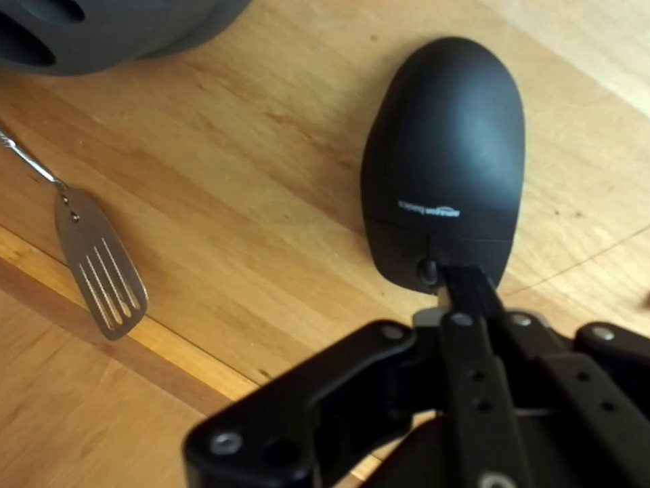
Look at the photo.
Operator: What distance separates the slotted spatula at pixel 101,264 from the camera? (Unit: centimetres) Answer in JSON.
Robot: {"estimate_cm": 30.3}
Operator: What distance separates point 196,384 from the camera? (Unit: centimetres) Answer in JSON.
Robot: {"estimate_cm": 33.7}
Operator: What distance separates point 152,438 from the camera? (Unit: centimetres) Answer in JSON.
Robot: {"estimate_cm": 33.8}
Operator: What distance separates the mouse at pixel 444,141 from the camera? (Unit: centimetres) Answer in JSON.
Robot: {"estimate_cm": 15.9}
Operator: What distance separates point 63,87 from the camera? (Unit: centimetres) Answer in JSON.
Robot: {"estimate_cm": 25.7}
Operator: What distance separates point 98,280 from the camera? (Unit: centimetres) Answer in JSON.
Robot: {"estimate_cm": 31.0}
